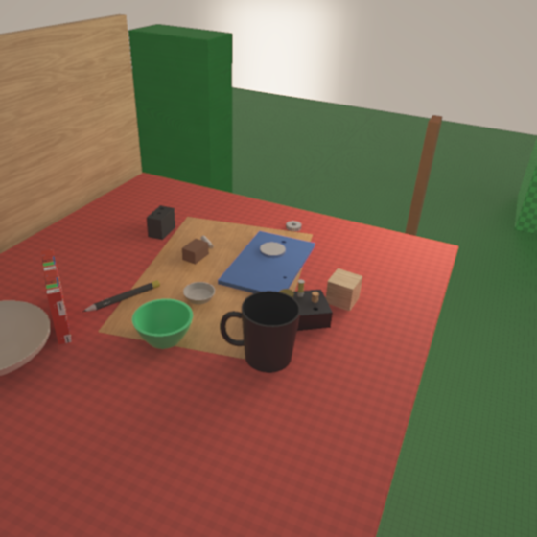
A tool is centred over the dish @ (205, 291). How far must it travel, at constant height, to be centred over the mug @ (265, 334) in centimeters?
approx. 19.8 centimeters
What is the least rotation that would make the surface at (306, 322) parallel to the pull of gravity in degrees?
approx. 0 deg
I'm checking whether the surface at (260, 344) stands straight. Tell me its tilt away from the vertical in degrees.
approx. 4 deg
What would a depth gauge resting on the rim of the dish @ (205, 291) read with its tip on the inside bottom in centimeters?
approx. 1.1 centimeters
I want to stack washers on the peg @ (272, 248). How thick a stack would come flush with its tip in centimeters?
approx. 0.7 centimeters
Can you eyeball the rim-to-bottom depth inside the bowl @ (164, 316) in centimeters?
approx. 4.2 centimeters
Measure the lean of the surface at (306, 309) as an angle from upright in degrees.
approx. 89 deg
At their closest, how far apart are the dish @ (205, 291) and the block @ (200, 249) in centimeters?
approx. 8.3 centimeters
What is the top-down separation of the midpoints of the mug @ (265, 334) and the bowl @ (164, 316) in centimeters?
approx. 17.4 centimeters
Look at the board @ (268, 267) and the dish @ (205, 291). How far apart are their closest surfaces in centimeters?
approx. 2.5 centimeters
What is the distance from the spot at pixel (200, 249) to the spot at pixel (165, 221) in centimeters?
approx. 12.6 centimeters
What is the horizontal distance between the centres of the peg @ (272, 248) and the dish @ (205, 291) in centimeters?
approx. 20.5 centimeters
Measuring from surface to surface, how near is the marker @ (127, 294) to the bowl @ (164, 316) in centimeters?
approx. 8.8 centimeters
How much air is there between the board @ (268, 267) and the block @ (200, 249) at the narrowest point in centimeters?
approx. 6.4 centimeters
